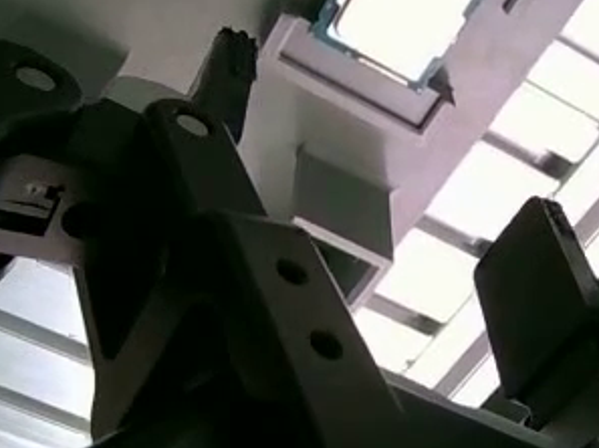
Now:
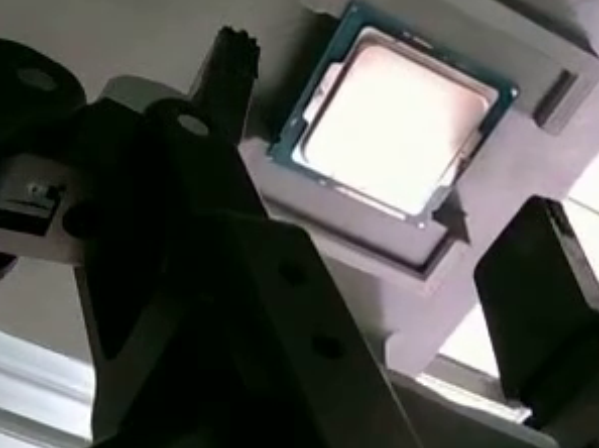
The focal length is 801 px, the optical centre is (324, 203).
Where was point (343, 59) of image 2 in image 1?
out of view
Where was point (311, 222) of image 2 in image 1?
[338, 86]
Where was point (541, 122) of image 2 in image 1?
[508, 11]
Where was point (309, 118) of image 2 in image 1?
[341, 2]
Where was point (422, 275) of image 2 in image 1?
[419, 130]
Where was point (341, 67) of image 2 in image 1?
out of view
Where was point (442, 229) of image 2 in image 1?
[435, 94]
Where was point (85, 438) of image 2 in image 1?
hidden
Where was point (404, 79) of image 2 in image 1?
out of view
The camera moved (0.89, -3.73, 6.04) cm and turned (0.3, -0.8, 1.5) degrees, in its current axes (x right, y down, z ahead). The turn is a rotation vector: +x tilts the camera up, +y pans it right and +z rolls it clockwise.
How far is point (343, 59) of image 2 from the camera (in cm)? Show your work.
Same point in image 1: out of view, so can't triangulate
Depth by eye ≈ 15.2 cm
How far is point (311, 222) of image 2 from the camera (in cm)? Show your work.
Same point in image 1: (338, 86)
Lens distortion: small
With the camera's turn undone = (338, 86) rotated by (-0.3, 0.8, -1.5) degrees = (346, 90)
Disparity in y = 90 - 222 = -132 px
Pixels from centre = 90 - 203 = -113 px
Depth = (focal length * move down - pixels from centre * move ahead) / disparity = (801 * (-3.73) - (-113) * 6.04) / (-132) = (-2987.73 - (-682.52)) / (-132) = -2305.21 / (-132) = 17.5 cm
